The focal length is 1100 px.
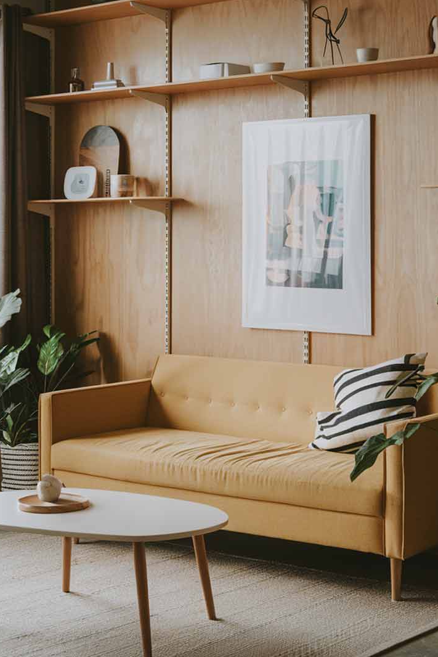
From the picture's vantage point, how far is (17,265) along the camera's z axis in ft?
18.8

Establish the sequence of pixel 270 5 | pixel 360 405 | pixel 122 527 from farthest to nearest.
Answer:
pixel 270 5 > pixel 360 405 > pixel 122 527

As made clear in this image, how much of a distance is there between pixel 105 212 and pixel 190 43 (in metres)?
0.98

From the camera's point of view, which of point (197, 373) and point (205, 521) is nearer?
point (205, 521)

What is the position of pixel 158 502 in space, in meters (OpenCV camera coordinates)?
(-0.20, 0.58, 3.66)

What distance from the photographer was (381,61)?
4.43 metres

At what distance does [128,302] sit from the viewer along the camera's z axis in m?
5.63

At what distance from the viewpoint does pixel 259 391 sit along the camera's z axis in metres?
4.88

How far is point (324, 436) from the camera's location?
437cm

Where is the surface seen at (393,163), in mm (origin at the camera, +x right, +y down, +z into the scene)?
(746, -703, 4677)

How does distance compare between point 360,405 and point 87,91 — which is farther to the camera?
point 87,91

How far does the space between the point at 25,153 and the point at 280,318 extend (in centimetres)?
170

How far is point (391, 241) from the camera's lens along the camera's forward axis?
15.4 ft

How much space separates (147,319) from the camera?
5555 millimetres

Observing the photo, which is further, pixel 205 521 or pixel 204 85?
pixel 204 85

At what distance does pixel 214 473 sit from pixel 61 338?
5.67ft

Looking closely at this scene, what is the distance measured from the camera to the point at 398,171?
4669 mm

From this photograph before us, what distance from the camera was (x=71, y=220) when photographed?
19.3 feet

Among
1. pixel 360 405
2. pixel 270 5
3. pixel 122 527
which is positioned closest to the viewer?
pixel 122 527

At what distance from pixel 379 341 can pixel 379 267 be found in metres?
0.32

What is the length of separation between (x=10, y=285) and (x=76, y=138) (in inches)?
33.5

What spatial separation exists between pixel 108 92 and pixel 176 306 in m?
1.10

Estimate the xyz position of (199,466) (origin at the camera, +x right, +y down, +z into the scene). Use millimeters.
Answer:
(-74, 533, 4271)
